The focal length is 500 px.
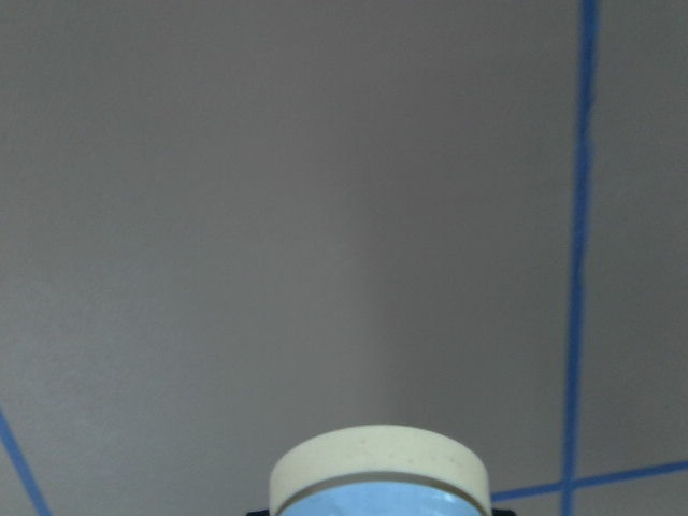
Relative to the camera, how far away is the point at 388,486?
0.120 metres

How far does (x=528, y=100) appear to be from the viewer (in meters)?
0.288

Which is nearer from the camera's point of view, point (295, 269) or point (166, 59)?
point (166, 59)

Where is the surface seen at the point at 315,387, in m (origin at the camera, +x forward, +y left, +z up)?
(0.357, 0.020, -0.091)

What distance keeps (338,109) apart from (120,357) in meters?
0.221

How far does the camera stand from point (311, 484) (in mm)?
123

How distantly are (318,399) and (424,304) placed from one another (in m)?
0.104

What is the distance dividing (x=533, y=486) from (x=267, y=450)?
0.218 metres

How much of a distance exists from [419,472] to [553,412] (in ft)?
0.968

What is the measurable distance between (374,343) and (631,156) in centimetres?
20.0

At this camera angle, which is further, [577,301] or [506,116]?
[577,301]

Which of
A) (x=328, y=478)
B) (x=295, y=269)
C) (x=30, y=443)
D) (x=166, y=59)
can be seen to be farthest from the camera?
(x=30, y=443)

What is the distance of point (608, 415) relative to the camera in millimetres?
381

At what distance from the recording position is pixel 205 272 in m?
0.319

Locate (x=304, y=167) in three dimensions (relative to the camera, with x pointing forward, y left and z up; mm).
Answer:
(296, 23, 55)

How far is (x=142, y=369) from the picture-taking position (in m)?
0.345

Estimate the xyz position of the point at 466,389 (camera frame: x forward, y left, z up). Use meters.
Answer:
(0.365, -0.089, -0.095)

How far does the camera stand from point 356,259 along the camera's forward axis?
32.1 cm

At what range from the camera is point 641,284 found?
338mm

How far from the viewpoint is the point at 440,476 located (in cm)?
12.6

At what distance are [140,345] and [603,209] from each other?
316 millimetres

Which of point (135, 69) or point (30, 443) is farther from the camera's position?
point (30, 443)

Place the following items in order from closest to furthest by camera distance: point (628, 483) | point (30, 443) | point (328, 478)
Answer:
1. point (328, 478)
2. point (30, 443)
3. point (628, 483)
